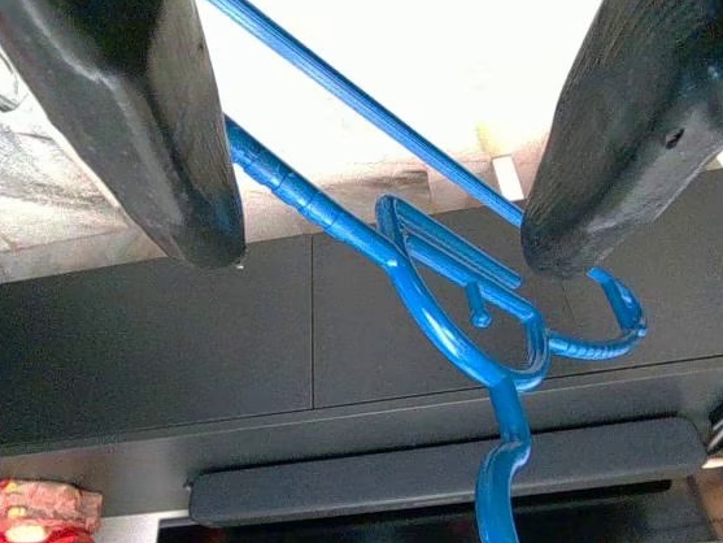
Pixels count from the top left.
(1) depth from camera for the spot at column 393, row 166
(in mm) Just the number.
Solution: 1082
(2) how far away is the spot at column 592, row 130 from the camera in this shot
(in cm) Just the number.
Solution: 7.1
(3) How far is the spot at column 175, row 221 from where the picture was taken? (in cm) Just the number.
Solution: 7.6
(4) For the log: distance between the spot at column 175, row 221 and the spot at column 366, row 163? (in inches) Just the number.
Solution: 40.1
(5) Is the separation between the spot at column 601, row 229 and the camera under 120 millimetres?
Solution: Yes.
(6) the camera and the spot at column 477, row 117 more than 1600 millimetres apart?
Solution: No.
